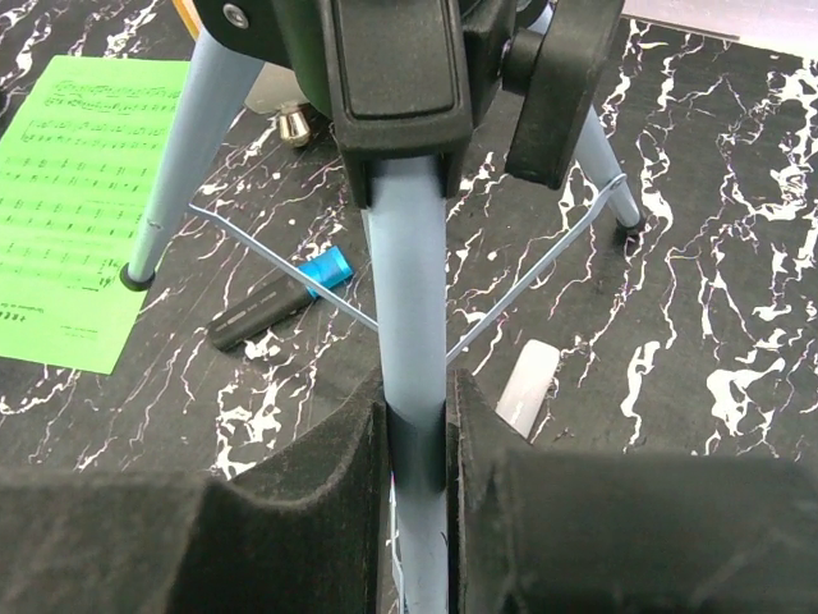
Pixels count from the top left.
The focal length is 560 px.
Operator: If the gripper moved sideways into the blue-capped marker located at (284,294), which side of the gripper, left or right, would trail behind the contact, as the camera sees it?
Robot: right
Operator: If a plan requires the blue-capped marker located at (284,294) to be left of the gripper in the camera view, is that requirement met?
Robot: yes
